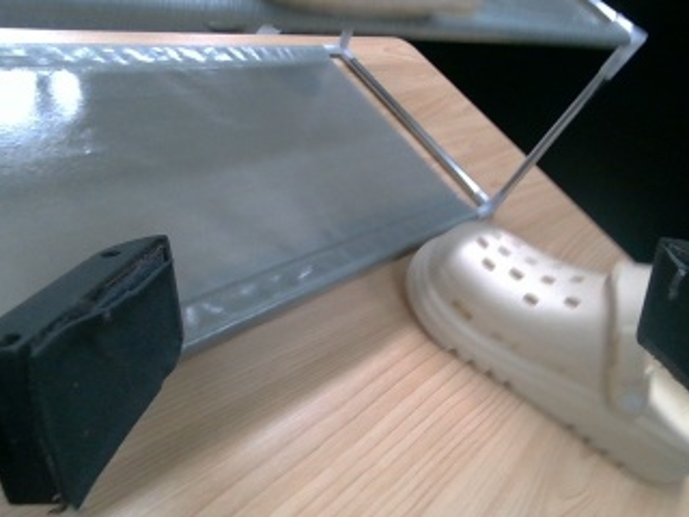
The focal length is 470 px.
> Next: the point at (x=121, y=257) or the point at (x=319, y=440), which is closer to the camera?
The point at (x=121, y=257).
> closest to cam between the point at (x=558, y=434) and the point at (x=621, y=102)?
The point at (x=558, y=434).
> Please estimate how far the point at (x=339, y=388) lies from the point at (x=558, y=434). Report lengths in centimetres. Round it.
17 cm.
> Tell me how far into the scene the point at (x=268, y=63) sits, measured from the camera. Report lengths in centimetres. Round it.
47 cm.
